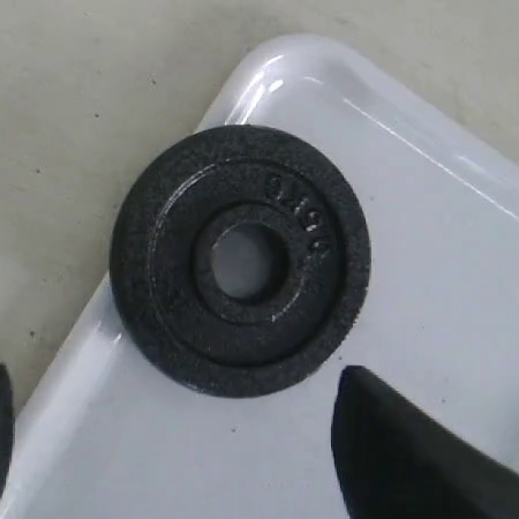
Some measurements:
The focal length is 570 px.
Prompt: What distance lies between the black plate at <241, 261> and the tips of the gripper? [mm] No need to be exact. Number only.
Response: 79

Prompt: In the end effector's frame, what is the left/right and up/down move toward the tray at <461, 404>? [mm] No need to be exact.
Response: right 109, then down 59

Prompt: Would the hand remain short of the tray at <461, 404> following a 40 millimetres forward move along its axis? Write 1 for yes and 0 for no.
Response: 1

